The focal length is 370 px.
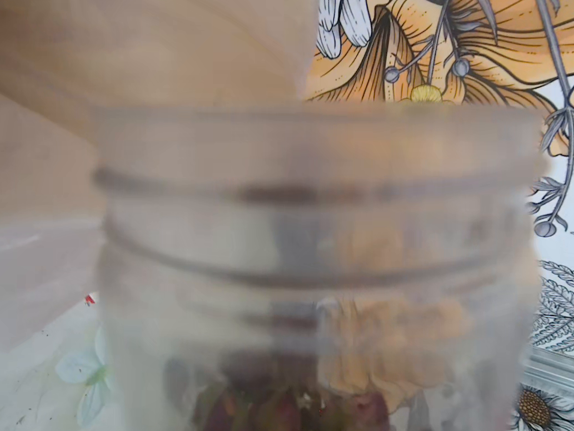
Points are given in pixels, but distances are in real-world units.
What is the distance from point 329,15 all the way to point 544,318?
1.460 feet

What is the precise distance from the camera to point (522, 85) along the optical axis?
0.325 m

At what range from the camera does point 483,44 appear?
32.3cm

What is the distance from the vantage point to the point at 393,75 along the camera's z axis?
382mm

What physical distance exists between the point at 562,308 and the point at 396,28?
38.2 cm

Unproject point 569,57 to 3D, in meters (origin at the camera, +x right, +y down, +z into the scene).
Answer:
(0.229, -0.118, 0.295)

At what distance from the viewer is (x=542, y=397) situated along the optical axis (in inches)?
19.23

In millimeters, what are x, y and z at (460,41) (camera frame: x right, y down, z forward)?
(155, -142, 330)

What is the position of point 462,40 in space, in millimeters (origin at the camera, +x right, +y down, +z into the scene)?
(155, -142, 328)

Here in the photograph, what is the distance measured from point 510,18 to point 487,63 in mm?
37

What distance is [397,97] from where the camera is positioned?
1.290 ft

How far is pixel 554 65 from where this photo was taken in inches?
11.95

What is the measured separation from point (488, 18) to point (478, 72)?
0.142 feet

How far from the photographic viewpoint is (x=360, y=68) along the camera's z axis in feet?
1.299

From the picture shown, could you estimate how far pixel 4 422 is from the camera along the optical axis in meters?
0.324

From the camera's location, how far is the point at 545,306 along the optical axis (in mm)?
460
